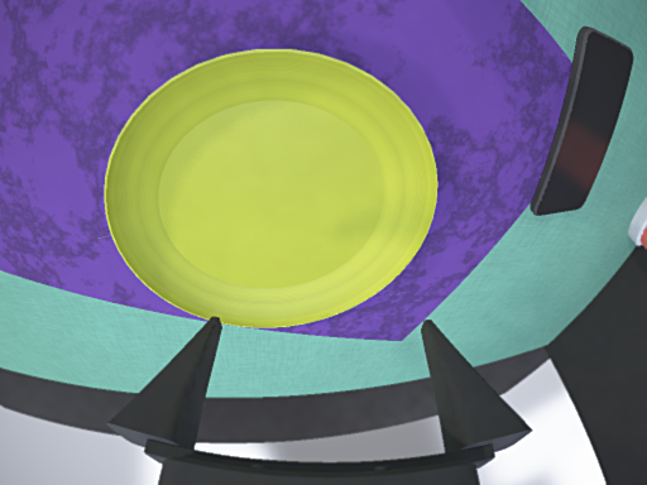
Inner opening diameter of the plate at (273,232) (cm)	16.5
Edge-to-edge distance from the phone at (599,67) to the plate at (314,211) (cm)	9.8
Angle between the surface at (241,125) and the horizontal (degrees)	0
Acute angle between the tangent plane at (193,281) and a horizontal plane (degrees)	25
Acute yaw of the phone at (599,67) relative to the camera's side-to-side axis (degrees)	87
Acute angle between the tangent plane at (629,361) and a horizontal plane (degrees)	90
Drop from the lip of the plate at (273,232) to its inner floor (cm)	1.5
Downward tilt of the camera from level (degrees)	47
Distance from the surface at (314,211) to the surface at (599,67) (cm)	20.2
